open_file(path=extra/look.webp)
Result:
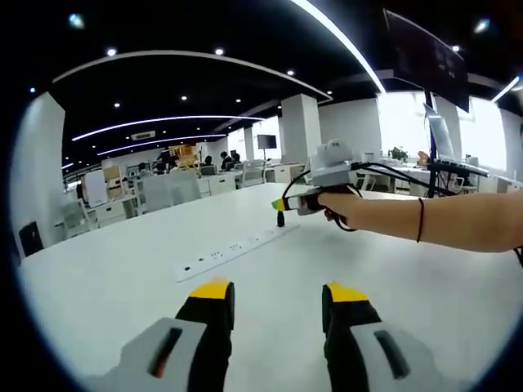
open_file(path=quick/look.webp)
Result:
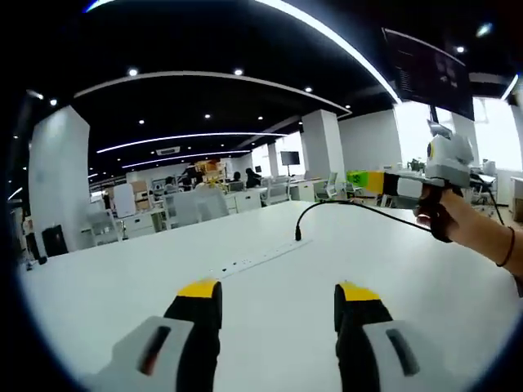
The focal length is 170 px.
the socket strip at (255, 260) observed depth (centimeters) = 39
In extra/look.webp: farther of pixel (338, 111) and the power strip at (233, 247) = pixel (338, 111)
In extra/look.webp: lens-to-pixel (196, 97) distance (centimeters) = 335
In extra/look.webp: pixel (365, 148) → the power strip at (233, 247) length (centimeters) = 486
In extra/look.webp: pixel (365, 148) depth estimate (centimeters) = 412
